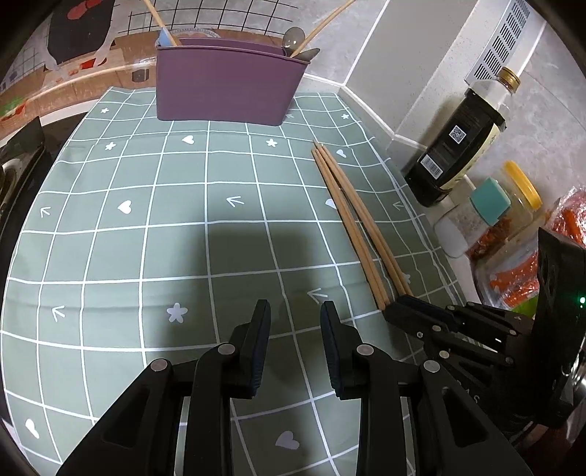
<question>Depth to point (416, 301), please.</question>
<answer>0.162 m.</answer>
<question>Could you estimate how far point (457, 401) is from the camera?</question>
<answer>0.045 m.</answer>
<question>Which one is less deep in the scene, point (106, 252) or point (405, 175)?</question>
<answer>Point (106, 252).</answer>
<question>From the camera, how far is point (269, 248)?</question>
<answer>0.173 m.</answer>
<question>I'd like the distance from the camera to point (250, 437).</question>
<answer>0.096 m.</answer>
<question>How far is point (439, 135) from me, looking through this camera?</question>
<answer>0.235 m.</answer>
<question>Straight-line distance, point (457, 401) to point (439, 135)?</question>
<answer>0.315 m.</answer>
